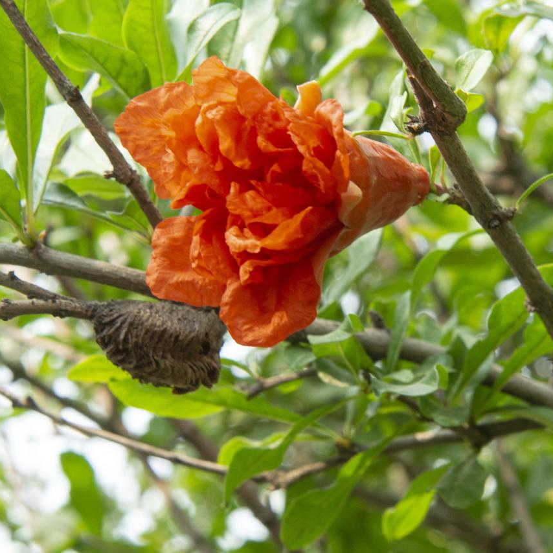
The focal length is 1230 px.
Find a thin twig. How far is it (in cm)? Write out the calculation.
Pixel: (403, 446)
Endpoints: (267, 478), (541, 426)
Apparent size = sqrt((541 - 267)**2 + (478 - 426)**2) = 279 px
Physical size ~ 6.7 cm
Distance from the camera = focal length * physical size / apparent size = 1230 * 6.7 / 279 = 29.5 cm
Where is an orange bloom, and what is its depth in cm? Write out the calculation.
Pixel: (258, 195)
Endpoints: (129, 103), (340, 250)
Apparent size = sqrt((340 - 129)**2 + (250 - 103)**2) = 257 px
Physical size ~ 4.6 cm
Distance from the camera = focal length * physical size / apparent size = 1230 * 4.6 / 257 = 22.0 cm
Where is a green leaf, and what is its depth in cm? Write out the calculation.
Pixel: (195, 401)
Endpoints: (112, 391), (299, 417)
Apparent size = sqrt((299 - 112)**2 + (417 - 391)**2) = 189 px
Physical size ~ 4.5 cm
Distance from the camera = focal length * physical size / apparent size = 1230 * 4.5 / 189 = 29.3 cm
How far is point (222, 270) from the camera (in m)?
0.224
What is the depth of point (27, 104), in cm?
25.7
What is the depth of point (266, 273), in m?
0.223
